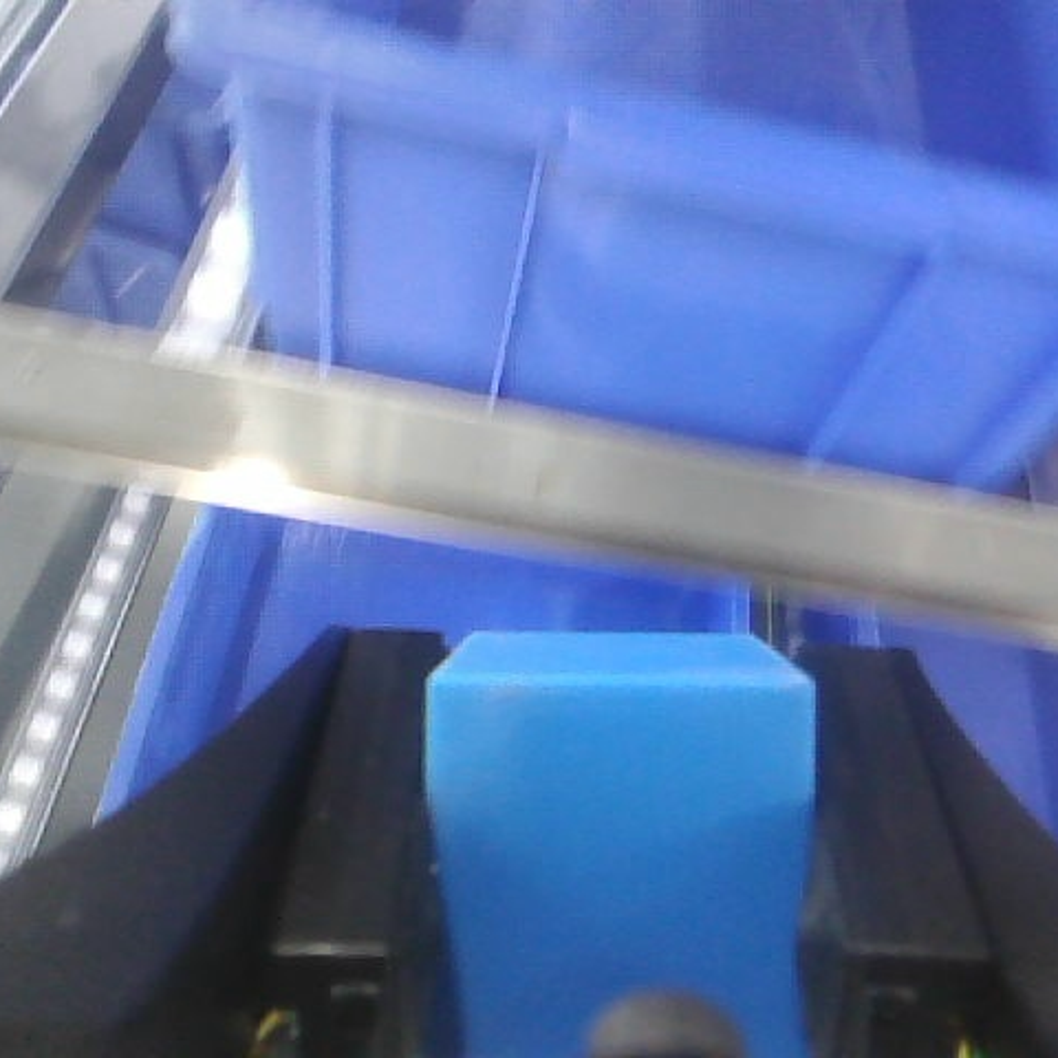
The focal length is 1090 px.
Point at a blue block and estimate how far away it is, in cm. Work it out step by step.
Pixel: (620, 781)
Opposite edges: (620, 635), (620, 995)
Size in the image = 995 - 635 = 360 px
True size ≈ 3.2 cm
Depth = focal length * true size / size in the image = 1090 * 3.2 / 360 = 9.7 cm
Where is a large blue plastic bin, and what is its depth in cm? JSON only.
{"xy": [889, 265], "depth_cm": 36.2}
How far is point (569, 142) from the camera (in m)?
0.328
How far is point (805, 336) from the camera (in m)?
0.392
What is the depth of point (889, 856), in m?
0.083
